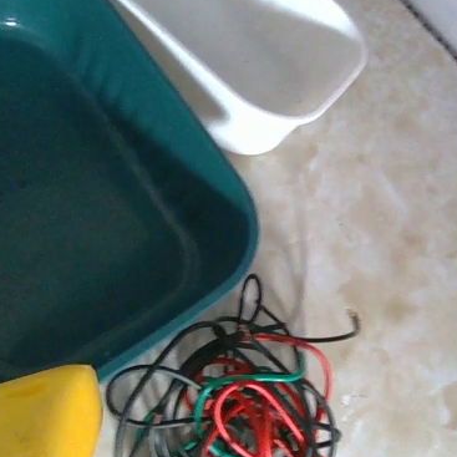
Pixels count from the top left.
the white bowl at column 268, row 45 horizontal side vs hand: left
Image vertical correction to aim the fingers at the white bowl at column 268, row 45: up
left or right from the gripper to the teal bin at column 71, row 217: left
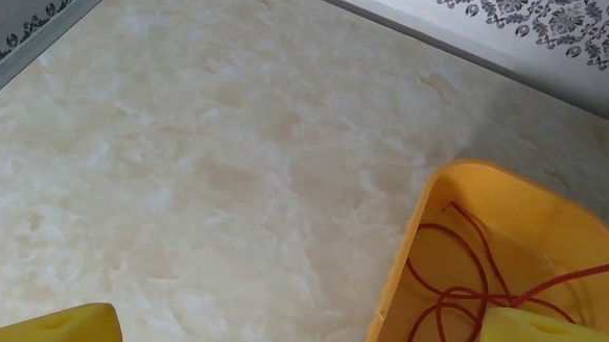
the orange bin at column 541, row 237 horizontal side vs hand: right
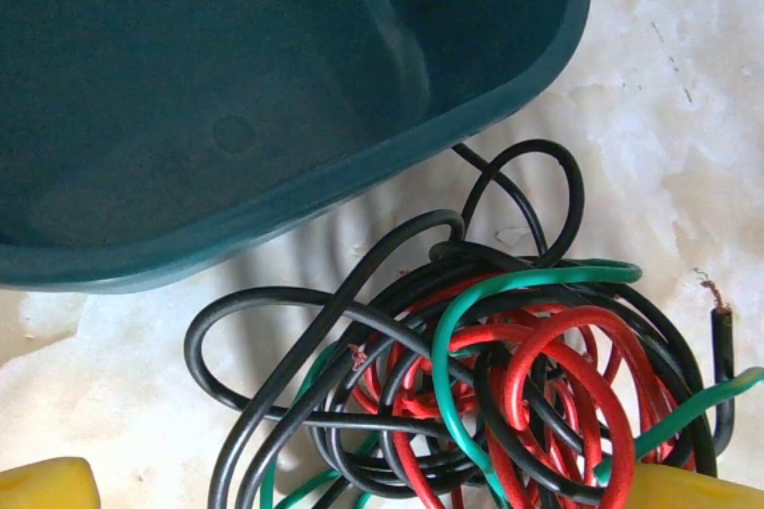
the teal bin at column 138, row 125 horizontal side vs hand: left
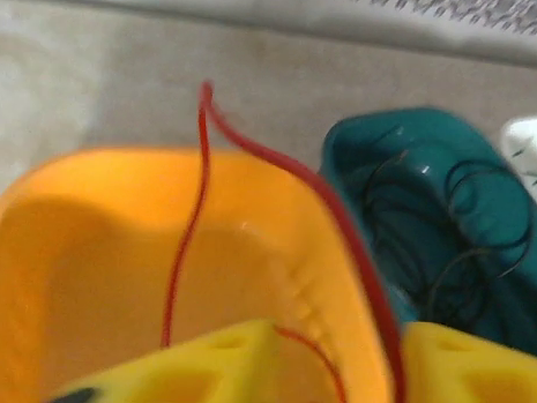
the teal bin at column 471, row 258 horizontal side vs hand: right
